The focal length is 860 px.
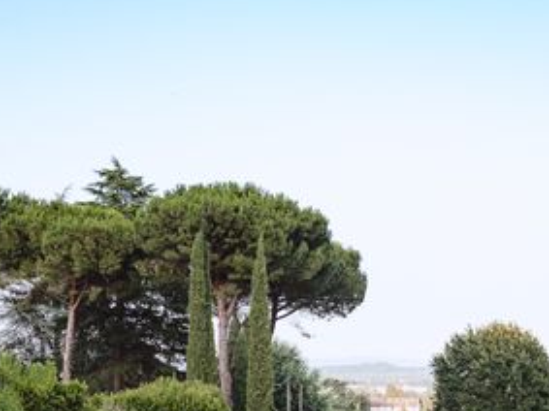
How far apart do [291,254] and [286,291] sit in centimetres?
348

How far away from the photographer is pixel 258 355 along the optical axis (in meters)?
45.2

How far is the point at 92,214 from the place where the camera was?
1917 inches

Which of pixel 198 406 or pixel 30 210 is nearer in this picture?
pixel 198 406

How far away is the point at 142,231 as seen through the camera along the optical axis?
47.4 m

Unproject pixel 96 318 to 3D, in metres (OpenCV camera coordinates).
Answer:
(-11.21, 7.15, 53.03)

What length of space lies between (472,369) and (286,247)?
1670 centimetres

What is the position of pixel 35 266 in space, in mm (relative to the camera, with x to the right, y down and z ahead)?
(-13244, 3420, 47027)

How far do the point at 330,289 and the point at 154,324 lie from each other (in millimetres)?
11713

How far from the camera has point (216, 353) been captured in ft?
147

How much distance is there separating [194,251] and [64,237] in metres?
7.47

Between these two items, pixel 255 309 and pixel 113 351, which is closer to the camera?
pixel 255 309

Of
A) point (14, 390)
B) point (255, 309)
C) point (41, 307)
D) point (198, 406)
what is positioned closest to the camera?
point (14, 390)

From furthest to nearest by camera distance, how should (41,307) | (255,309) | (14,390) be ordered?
(41,307) > (255,309) > (14,390)

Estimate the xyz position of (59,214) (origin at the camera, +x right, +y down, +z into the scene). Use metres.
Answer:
(-12.19, 0.54, 48.26)

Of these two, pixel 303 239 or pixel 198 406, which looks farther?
pixel 303 239

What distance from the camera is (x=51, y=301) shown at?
49.9 m

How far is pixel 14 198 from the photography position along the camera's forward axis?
161 feet

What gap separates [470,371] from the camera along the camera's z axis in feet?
180

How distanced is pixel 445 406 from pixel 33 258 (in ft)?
90.1

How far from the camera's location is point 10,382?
839 inches

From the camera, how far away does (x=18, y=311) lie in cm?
5385

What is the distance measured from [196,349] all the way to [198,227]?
6986 mm
